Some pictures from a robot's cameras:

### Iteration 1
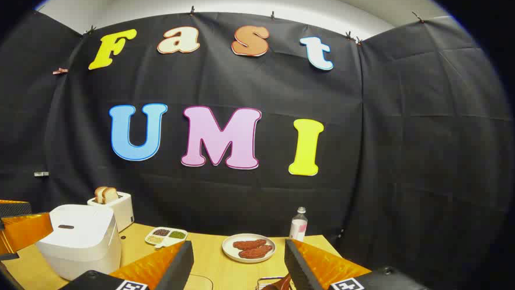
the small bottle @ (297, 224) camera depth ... 0.62 m
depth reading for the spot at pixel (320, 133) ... 0.91 m

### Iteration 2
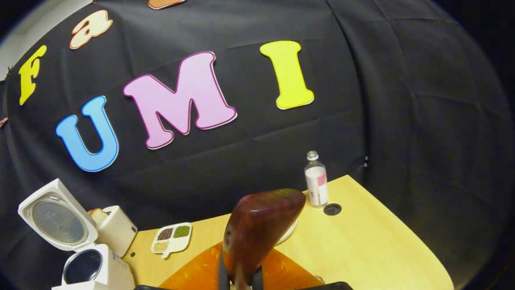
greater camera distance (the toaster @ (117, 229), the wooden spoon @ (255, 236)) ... the toaster
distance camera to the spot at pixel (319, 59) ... 0.66 m
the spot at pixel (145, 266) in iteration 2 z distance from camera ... 0.39 m
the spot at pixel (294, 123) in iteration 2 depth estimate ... 0.70 m

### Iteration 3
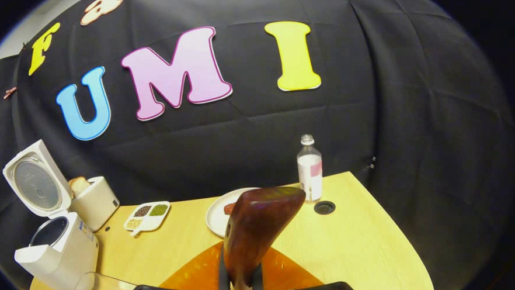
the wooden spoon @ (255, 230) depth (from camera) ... 0.07 m
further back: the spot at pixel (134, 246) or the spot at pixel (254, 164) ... the spot at pixel (254, 164)
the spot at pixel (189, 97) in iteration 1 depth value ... 0.80 m
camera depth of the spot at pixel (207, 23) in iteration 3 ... 0.49 m

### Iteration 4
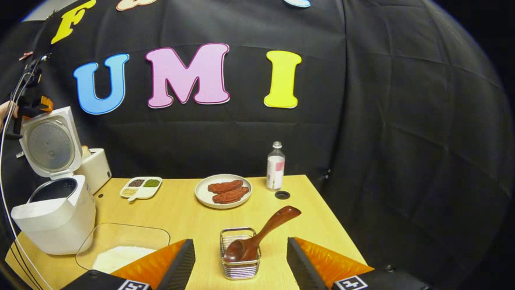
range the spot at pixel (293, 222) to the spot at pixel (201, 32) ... 0.87 m
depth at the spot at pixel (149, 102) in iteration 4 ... 0.68 m
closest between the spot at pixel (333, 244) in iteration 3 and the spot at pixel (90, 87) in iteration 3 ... the spot at pixel (333, 244) in iteration 3
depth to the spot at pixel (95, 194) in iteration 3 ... 0.46 m
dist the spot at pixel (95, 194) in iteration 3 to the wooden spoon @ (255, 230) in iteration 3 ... 0.72 m
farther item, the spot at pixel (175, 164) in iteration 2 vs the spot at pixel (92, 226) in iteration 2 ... the spot at pixel (175, 164) in iteration 2
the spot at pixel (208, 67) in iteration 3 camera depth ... 0.54 m
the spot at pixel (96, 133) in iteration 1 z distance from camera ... 0.66 m
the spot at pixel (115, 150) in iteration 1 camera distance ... 0.71 m
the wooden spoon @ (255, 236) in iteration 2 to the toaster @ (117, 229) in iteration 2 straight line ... 0.72 m
